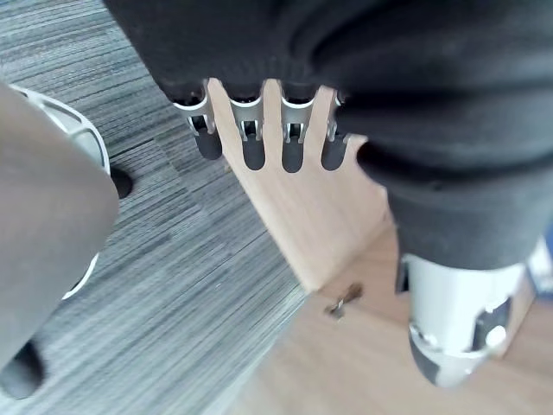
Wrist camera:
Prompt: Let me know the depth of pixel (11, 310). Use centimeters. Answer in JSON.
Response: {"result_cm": 14.0}

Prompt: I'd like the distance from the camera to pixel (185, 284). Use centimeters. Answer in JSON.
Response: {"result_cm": 57.9}

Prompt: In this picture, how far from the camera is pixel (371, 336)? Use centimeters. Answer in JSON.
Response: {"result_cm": 47.8}

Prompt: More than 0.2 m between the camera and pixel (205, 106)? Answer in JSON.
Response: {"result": false}

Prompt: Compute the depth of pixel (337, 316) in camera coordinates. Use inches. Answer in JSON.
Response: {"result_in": 22.3}

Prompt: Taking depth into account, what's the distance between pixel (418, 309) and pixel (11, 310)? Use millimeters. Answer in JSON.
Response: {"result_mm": 199}

